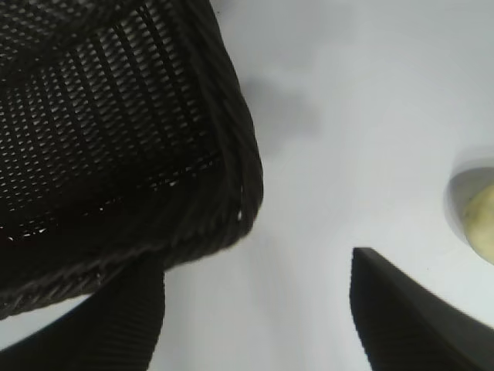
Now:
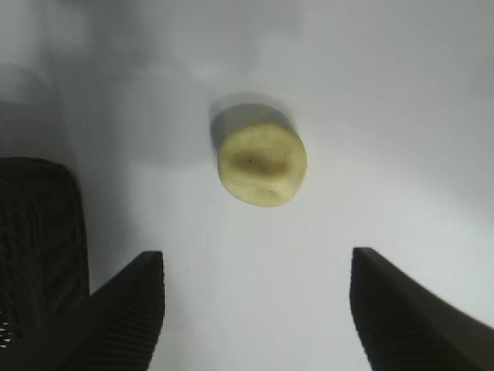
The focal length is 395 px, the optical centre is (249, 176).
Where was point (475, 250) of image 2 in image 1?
out of view
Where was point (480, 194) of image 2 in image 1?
out of view
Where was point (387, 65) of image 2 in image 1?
out of view
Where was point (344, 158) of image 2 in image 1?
out of view
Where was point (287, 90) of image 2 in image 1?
out of view
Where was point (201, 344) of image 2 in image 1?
out of view
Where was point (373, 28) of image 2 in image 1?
out of view
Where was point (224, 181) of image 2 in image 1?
[474, 231]
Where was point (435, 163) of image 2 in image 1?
out of view
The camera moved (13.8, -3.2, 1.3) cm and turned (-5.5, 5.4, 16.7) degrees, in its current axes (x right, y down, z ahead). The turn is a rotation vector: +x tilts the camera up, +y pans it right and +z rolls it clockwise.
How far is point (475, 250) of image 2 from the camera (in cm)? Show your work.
In image 1: out of view, so can't triangulate
Depth ≈ 27.4 cm
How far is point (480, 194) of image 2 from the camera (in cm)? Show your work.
In image 1: out of view, so can't triangulate
Depth ≈ 26.8 cm
